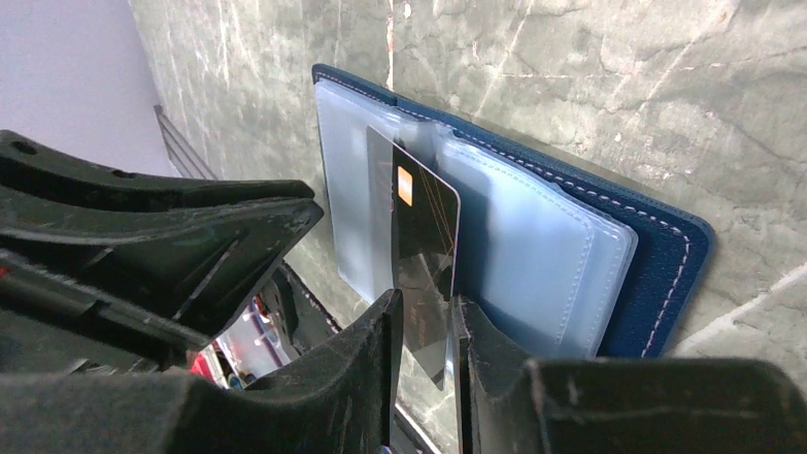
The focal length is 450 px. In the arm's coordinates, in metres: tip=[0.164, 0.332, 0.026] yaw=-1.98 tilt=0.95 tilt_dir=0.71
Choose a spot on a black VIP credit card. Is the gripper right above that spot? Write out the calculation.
Black VIP credit card: pixel (426, 205)
Going straight down, the gripper lands at: (436, 297)
Offset right in the picture ~ -0.004 m
Offset up in the picture ~ 0.032 m
Picture right, in the arm's axes = (cos(yaw), sin(yaw)) = (cos(-1.98), sin(-1.98)) = (-0.398, -0.917)
Picture up, in the arm's axes = (-sin(yaw), cos(yaw)) = (0.917, -0.398)
Move = offset right * picture right + offset up * picture up = -0.004 * (-0.398, -0.917) + 0.032 * (0.917, -0.398) = (0.031, -0.009) m
New position = tip + move = (0.164, 0.332) + (0.031, -0.009) = (0.195, 0.323) m
Distance to move = sqrt(0.031**2 + (-0.009)**2) = 0.032 m
Lined up (within 0.02 m)? 0.032 >= 0.02, so no
